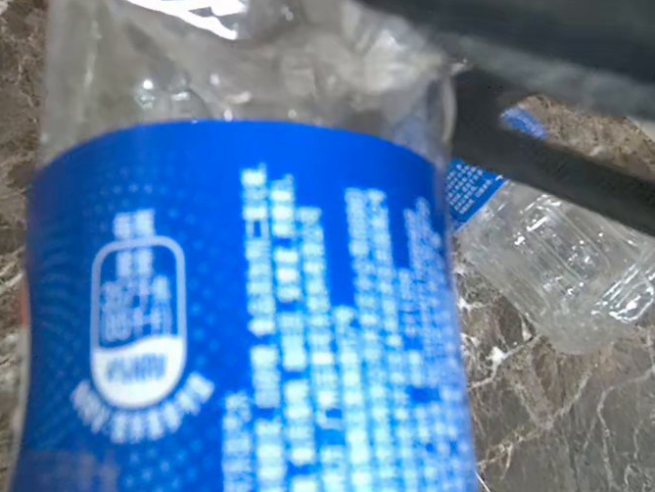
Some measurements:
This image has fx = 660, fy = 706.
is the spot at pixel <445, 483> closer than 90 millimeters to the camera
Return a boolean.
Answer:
True
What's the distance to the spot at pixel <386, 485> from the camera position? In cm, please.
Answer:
5.7
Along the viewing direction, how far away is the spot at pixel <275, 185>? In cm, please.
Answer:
5.8
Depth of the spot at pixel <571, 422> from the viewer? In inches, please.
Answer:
12.5
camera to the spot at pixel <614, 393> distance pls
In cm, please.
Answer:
33.5
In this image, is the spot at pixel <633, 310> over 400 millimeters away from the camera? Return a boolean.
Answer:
False
